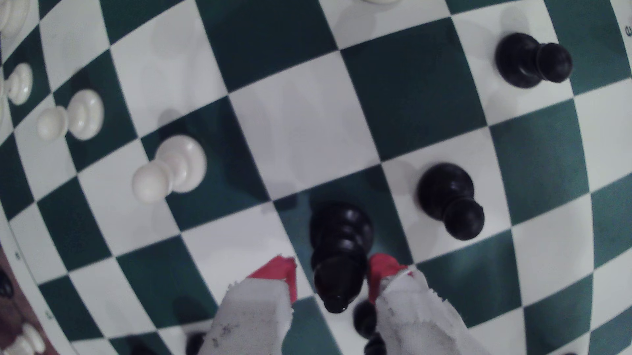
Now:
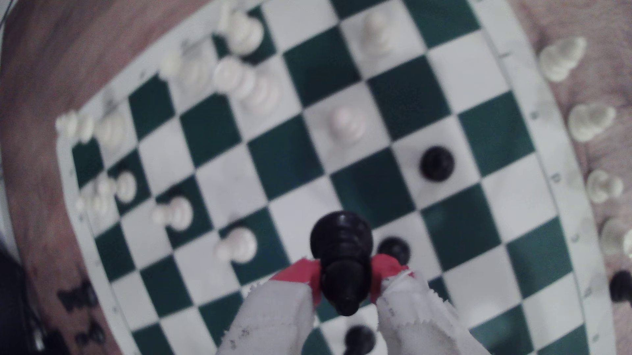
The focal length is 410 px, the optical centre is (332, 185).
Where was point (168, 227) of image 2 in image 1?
[68, 134]
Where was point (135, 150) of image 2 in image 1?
[36, 28]
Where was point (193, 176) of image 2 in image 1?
[107, 56]
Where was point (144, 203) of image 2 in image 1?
[41, 104]
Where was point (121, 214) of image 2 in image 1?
[16, 124]
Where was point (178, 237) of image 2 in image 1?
[83, 150]
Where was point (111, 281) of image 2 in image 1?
[9, 219]
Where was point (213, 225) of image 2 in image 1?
[135, 131]
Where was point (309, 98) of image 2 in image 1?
out of view
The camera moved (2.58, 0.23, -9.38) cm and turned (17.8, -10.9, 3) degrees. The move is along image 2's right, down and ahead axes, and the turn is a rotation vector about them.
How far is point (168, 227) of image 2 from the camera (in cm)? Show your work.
Match in image 1: (68, 134)
Lens distortion: too large to triangulate
Estimated depth ≈ 24.0 cm
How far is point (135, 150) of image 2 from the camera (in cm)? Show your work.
Match in image 1: (36, 28)
Lens distortion: too large to triangulate
Estimated depth ≈ 24.4 cm
